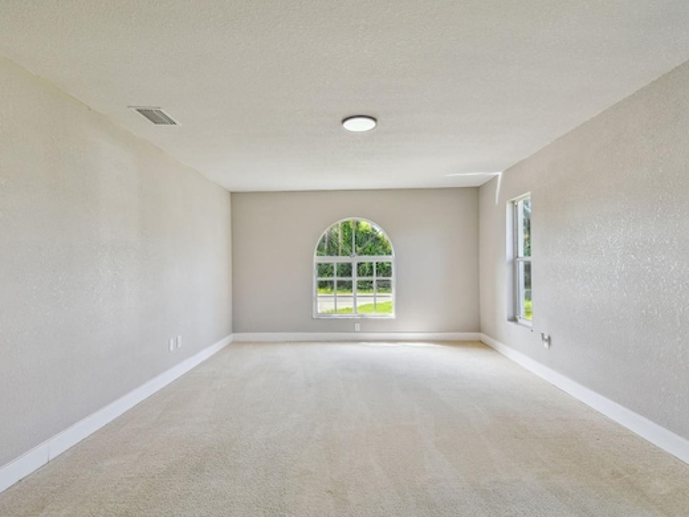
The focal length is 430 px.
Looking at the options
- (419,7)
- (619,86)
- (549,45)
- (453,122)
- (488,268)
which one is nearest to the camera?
(419,7)

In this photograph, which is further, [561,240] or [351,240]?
[351,240]

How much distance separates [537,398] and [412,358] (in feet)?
6.13

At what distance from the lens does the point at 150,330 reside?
161 inches

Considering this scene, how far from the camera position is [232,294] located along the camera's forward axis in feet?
22.7

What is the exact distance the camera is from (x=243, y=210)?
693cm

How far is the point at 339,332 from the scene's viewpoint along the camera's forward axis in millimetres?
6863

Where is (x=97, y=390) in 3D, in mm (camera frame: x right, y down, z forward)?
(-1846, 985, 3223)

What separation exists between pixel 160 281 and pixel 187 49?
2.61 metres

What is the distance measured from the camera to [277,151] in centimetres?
444

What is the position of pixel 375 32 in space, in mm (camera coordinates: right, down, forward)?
(158, -1147, 2207)

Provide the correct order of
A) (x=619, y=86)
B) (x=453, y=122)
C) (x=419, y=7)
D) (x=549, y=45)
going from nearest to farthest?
(x=419, y=7), (x=549, y=45), (x=619, y=86), (x=453, y=122)

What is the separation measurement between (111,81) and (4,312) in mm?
1518

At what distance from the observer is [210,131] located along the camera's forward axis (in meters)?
3.76

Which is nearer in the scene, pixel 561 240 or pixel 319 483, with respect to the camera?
pixel 319 483

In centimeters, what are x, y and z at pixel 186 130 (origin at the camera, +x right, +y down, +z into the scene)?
(-137, -110, 373)

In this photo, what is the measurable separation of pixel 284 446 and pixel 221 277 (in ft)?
12.9

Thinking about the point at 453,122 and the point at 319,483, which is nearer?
the point at 319,483

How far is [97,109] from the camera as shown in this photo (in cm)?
323

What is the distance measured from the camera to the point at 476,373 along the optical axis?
4763 millimetres

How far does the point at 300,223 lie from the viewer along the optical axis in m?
6.92

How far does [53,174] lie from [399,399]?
10.3ft

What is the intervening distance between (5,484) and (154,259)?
7.31 ft
